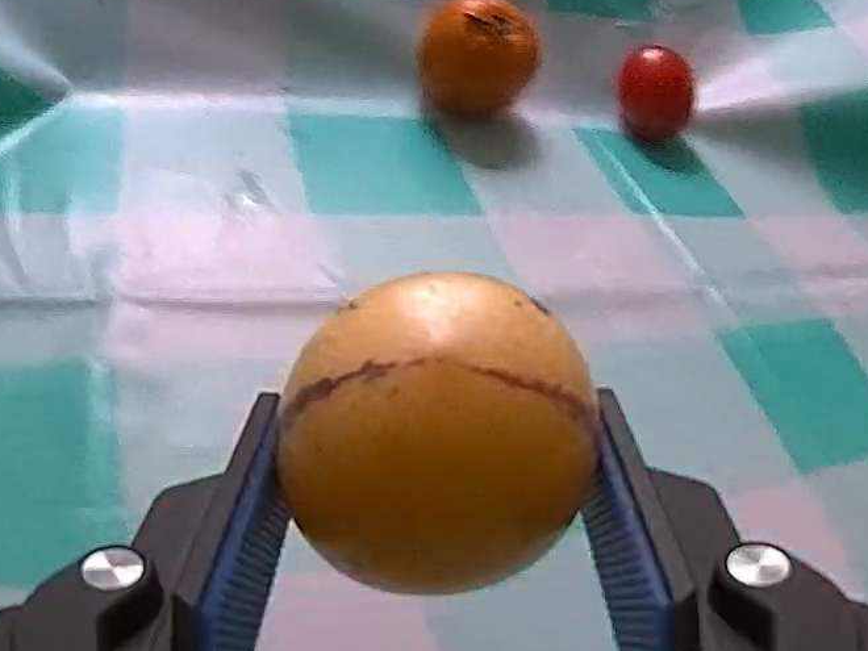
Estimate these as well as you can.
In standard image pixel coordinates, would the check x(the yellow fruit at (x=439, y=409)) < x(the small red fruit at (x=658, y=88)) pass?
yes
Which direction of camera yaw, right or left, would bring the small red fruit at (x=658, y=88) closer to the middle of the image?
right
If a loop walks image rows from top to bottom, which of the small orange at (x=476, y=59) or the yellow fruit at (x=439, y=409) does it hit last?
the yellow fruit
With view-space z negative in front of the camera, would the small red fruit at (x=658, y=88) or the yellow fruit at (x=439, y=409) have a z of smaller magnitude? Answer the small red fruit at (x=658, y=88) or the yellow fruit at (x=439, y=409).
the yellow fruit
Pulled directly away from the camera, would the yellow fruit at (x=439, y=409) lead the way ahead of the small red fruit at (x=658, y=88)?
no
